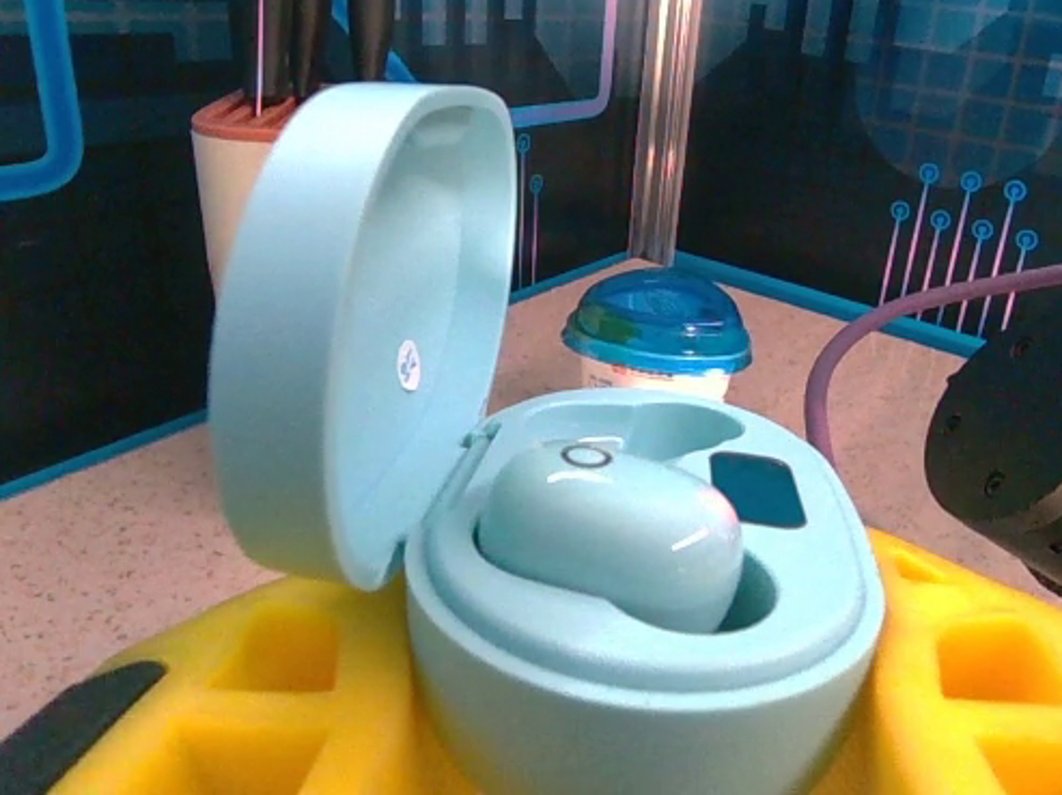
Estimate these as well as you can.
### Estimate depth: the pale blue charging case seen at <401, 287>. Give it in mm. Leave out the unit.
76

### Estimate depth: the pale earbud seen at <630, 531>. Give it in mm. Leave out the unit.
60

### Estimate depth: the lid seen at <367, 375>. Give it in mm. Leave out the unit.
67

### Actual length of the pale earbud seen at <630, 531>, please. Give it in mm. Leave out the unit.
20

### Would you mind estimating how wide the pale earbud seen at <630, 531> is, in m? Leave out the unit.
0.011

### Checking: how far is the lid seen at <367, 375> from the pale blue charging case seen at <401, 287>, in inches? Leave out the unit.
0.5

